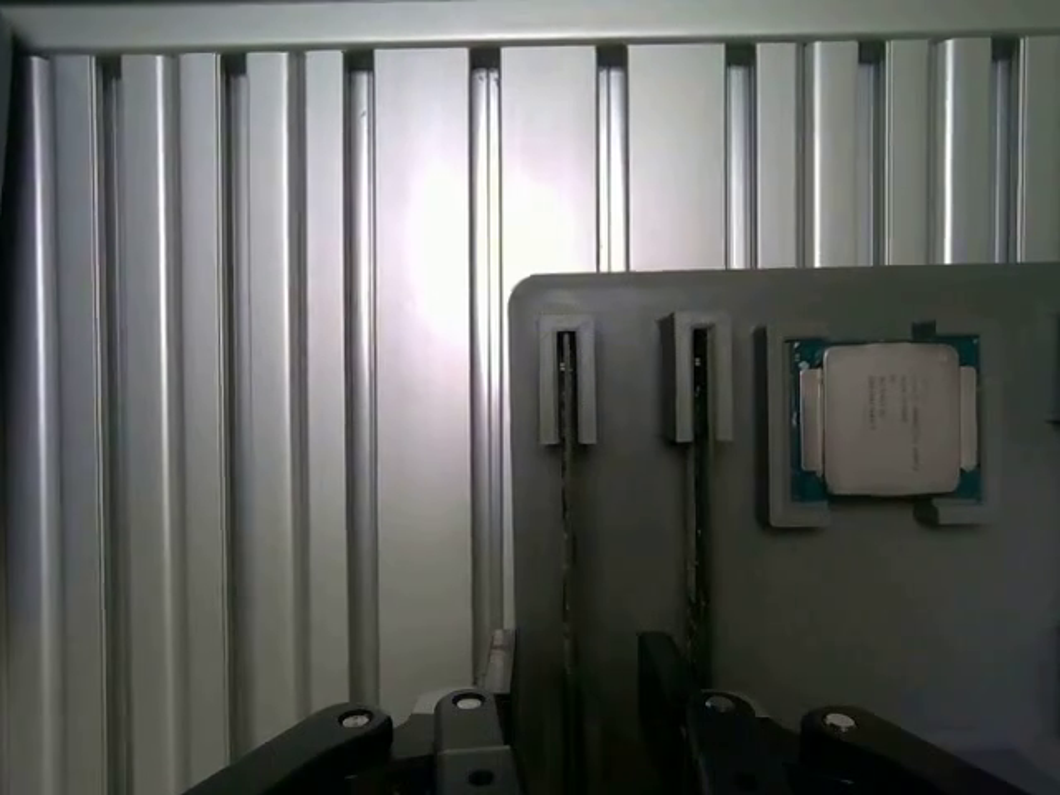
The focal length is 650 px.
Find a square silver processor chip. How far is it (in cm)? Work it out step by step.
Location: (891, 393)
Edges: (890, 343), (893, 495)
Span in pixels = √((893 − 890)² + (495 − 343)²) = 152 px
Physical span ≈ 4.2 cm
Distance = focal length × physical span / span in pixels = 650 × 4.2 / 152 = 18.0 cm
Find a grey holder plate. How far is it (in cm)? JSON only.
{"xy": [896, 613], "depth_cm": 19.4}
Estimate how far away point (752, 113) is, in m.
0.202
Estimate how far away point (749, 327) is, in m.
0.193
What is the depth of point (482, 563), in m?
0.206
